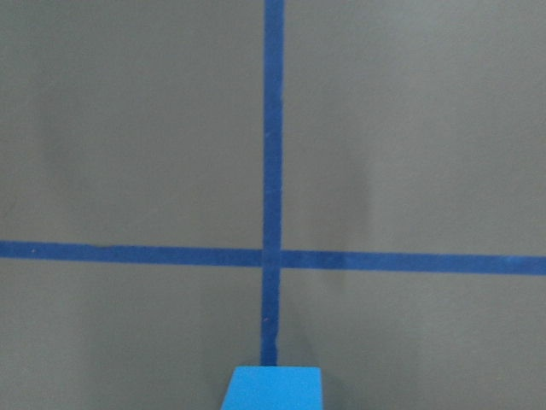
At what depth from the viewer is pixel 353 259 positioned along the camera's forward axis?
212 millimetres

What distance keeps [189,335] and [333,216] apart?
106mm

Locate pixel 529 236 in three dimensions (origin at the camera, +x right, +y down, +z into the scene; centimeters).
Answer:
(13.3, 1.7, 20.3)

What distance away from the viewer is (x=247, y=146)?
20.9 cm

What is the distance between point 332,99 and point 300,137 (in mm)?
25

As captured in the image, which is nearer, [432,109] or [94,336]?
[432,109]

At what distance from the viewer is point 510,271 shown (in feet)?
0.676

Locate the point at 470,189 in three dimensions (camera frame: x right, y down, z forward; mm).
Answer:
(102, -7, 203)

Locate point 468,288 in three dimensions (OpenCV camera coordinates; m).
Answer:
(0.104, 0.045, 0.209)

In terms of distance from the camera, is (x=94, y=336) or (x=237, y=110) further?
(x=94, y=336)

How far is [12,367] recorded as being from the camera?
23.6cm

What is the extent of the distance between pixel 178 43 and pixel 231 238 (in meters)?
0.106

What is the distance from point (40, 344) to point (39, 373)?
19 millimetres

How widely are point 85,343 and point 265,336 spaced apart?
0.106m

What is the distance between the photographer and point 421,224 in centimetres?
20.7

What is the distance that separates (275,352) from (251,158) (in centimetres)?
10.9

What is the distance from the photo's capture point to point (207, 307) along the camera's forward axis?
22.2cm

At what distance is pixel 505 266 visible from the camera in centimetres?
20.6

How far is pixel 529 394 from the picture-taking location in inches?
8.40

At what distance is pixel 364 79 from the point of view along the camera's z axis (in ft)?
0.656
